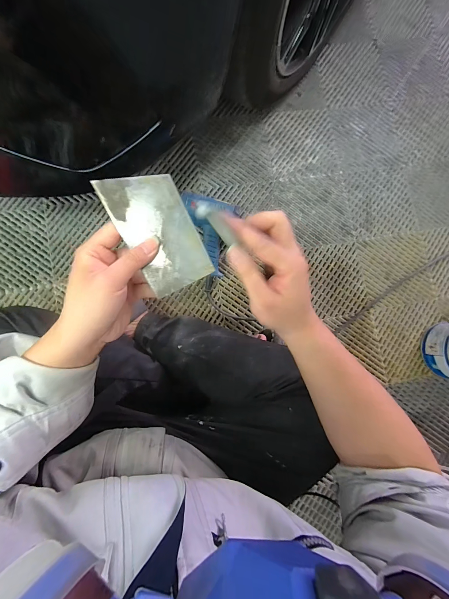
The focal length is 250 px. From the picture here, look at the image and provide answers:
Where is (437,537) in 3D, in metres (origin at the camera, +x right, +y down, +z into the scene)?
(0.184, 0.205, 0.216)

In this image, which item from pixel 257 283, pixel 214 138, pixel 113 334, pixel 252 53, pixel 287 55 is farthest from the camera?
pixel 214 138

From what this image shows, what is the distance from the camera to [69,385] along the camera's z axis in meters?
0.284

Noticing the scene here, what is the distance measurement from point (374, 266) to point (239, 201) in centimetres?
43.3

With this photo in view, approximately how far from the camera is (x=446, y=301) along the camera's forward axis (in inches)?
29.15

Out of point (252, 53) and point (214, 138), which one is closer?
point (252, 53)

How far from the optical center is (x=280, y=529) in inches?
9.25

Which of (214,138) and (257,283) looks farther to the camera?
(214,138)

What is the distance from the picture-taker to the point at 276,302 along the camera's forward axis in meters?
0.262

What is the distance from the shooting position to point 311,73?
728 mm

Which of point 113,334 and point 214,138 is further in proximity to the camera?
point 214,138

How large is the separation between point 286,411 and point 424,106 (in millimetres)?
955

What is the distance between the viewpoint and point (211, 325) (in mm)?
586

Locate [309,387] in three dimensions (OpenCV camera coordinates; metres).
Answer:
(0.112, 0.116, 0.331)

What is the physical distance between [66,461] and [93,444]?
0.115 ft

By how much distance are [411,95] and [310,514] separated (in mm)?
1082

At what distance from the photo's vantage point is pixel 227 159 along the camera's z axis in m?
0.710

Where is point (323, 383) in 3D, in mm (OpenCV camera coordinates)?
(121, 103, 308)

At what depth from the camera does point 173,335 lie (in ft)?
1.806

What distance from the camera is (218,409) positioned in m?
0.443

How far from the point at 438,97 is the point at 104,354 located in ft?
3.735

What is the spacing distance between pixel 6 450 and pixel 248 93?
680 millimetres

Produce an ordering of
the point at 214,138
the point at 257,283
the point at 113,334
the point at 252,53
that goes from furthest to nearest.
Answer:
the point at 214,138, the point at 252,53, the point at 113,334, the point at 257,283
